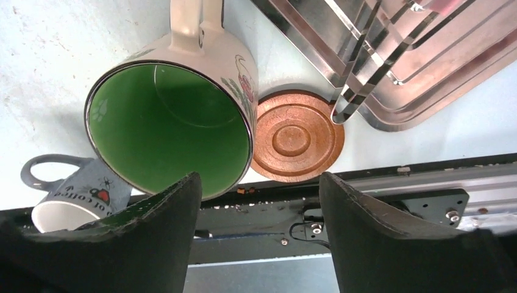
In which horizontal direction in the image must the round brown wooden saucer at x=295, y=137 be moved to line up with the gripper? Left
In the camera view, which way is the green-lined floral ceramic mug at x=177, y=122 from the round brown wooden saucer at x=295, y=137: left or right? Left
Toward which side of the photo does the grey rectangular metal tray at x=427, y=61 have to be moved to sit in line with the gripper? Left
In image coordinates, is the end effector's position left of the small white printed cup at x=67, y=195? Answer yes or no. No
With the small white printed cup at x=67, y=195 as the fixed target, is the grey rectangular metal tray at x=427, y=61 moved down or up in the image? Down
